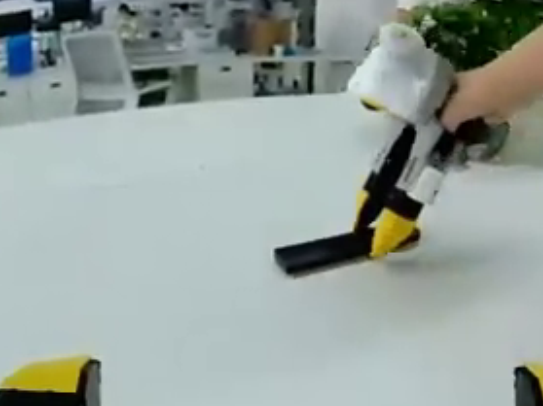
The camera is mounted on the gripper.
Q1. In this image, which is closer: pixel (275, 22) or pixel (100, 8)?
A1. pixel (275, 22)

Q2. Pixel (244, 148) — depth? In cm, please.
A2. ~72.1 cm

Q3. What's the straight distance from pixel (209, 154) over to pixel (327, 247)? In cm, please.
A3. ~36.6 cm

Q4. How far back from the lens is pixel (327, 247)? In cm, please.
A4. ~37.8 cm

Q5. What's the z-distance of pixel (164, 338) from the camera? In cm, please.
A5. ~28.8 cm

